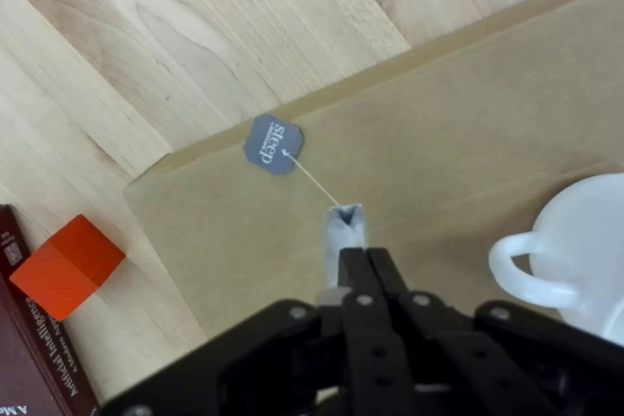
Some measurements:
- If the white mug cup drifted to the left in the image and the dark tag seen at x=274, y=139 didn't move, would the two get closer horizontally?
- Yes
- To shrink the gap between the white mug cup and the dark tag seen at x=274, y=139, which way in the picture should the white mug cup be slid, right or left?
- Left
